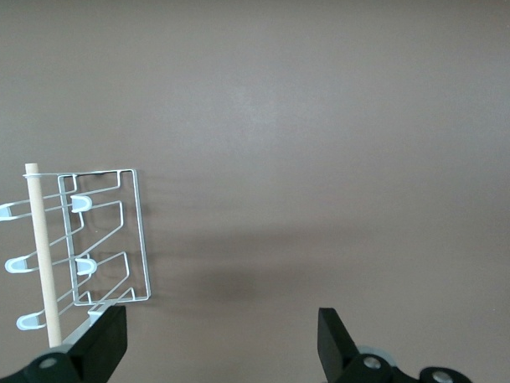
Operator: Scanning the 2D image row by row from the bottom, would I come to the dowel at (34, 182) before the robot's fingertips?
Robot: No.
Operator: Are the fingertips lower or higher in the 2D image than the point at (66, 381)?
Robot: Higher.
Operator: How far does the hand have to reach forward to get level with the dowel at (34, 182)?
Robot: 8.9 inches.
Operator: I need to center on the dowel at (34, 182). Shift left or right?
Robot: Left.
